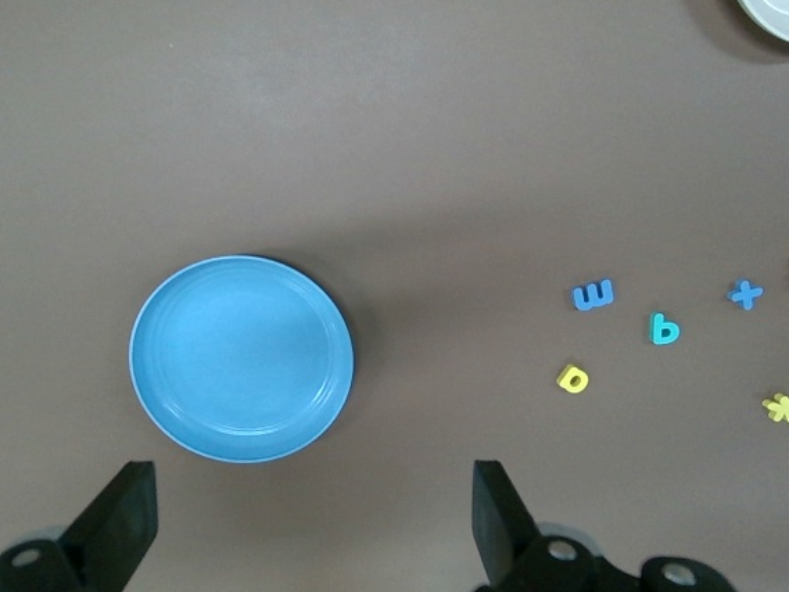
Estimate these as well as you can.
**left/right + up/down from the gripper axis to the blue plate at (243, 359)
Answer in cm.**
left 8.9, down 5.0

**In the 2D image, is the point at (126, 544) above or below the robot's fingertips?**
below

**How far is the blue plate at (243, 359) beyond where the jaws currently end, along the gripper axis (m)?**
0.330

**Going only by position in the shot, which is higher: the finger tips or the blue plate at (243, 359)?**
the blue plate at (243, 359)

